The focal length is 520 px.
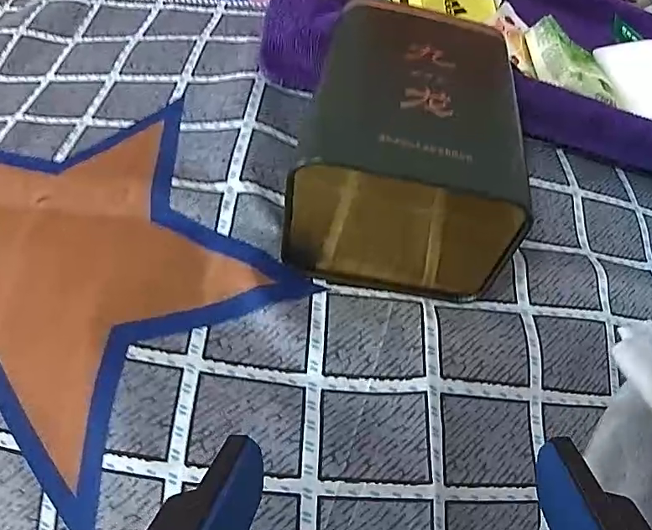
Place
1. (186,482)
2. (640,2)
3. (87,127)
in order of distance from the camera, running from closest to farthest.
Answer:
(186,482) → (87,127) → (640,2)

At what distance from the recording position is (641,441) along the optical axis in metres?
0.17

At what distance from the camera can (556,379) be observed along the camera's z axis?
0.19m

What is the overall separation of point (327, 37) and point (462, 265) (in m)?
0.13

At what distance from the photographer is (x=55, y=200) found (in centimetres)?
20.5

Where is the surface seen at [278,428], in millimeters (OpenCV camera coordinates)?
(-17, 54, 165)

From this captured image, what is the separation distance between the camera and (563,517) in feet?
0.28

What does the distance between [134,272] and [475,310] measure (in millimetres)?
136

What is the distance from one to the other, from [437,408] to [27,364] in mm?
152

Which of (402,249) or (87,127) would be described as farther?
(87,127)

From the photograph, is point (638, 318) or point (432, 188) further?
point (638, 318)

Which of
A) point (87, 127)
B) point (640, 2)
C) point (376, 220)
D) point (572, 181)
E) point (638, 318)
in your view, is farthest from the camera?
point (640, 2)

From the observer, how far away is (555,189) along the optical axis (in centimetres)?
24.9

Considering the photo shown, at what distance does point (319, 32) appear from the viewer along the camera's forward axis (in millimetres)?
236

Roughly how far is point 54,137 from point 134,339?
12.2 centimetres

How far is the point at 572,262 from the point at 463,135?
98mm

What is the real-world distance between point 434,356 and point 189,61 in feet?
0.68

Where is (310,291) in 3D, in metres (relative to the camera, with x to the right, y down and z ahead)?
(-0.006, 0.010, 0.198)

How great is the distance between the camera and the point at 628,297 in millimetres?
217

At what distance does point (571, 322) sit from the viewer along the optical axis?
0.20 meters

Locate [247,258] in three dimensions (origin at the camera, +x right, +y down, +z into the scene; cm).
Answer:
(-3.1, -0.3, 20.1)

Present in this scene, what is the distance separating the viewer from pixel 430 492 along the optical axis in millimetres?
157

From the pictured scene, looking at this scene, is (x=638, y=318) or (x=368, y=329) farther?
(x=638, y=318)
